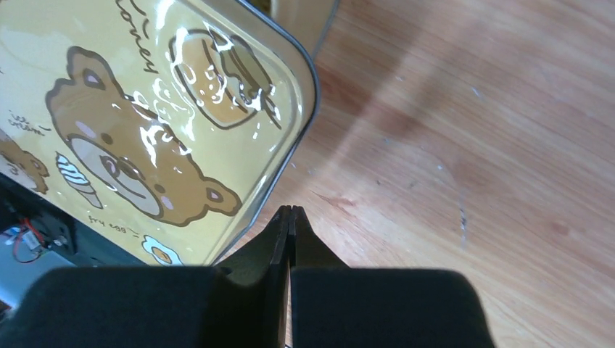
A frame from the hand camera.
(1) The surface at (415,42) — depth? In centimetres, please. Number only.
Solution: 13.3
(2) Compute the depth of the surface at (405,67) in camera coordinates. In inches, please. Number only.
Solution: 5.5
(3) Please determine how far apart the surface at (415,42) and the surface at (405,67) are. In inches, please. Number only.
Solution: 0.4
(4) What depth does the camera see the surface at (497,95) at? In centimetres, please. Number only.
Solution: 13.1
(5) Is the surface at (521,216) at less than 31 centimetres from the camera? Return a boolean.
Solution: True
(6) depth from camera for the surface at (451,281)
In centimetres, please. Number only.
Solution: 3.3
